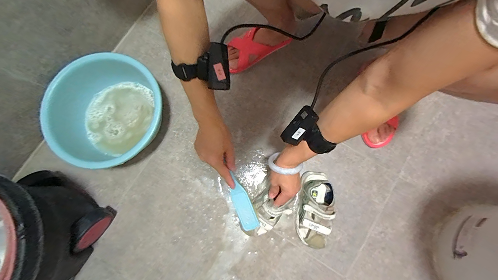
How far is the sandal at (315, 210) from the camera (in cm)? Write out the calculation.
Edges: (321, 172), (311, 247)
Actual size ~ 19.2 cm
Size in pixels = sqrt((321 - 311)**2 + (247 - 172)**2) = 76 px
Focal length ~ 220 px
Depth = focal length * actual size / size in pixels = 220 * 19.2 / 76 = 55.6 cm
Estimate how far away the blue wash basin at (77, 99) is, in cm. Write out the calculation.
Edges: (39, 110), (162, 110)
Actual size ~ 32.0 cm
Size in pixels = 162 - 39 = 123 px
Depth = focal length * actual size / size in pixels = 220 * 32.0 / 123 = 57.2 cm
